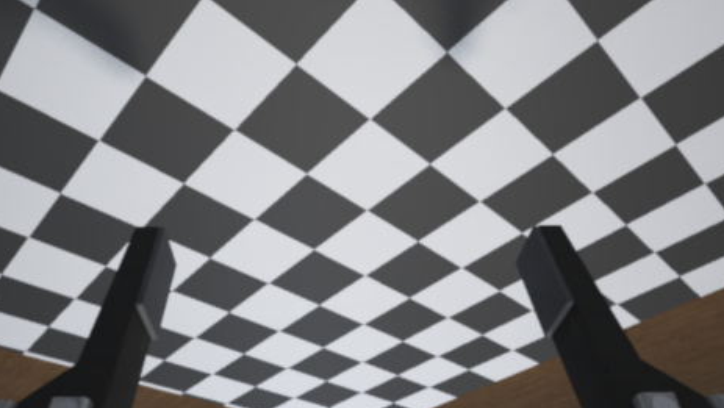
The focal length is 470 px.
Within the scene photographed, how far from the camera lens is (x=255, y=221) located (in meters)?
0.200

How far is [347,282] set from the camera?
243 millimetres

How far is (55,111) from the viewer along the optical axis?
148 mm

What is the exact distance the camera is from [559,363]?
1.966 meters

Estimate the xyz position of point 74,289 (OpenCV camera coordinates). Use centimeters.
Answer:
(-14.2, 4.3, 22.0)

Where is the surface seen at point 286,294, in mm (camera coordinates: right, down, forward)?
(-40, 47, 244)

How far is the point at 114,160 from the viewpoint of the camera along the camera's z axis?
6.54 inches

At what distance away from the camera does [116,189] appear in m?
0.177

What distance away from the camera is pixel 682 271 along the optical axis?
10.68 inches

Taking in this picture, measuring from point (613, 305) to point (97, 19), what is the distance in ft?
0.975

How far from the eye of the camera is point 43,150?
0.520 ft

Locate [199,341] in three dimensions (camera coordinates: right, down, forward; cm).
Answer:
(-9.6, 8.0, 27.0)

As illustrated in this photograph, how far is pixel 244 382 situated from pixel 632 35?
0.945 feet

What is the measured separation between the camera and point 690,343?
194.8 cm

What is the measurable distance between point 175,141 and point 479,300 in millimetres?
186
